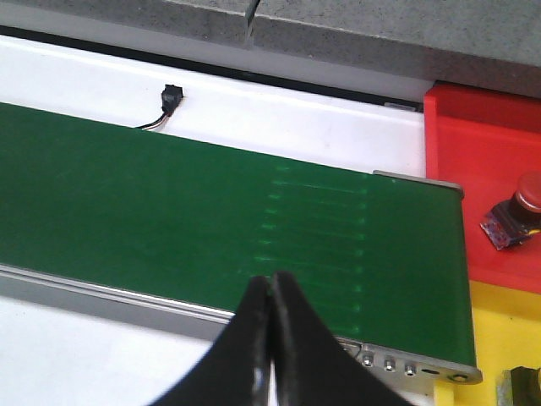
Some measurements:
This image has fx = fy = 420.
In a left-right mirrored copy of this photo, which side shows the yellow tray at (505, 313), left or right?
Answer: Left
If the red button at (528, 189) were removed, would the number of items to the right of the gripper, from the camera's view, go down?
Answer: Yes
Which half of the picture would contain the red button at (528, 189), right or left, after a flip that keeps the left and right edges where they are?
Answer: Right
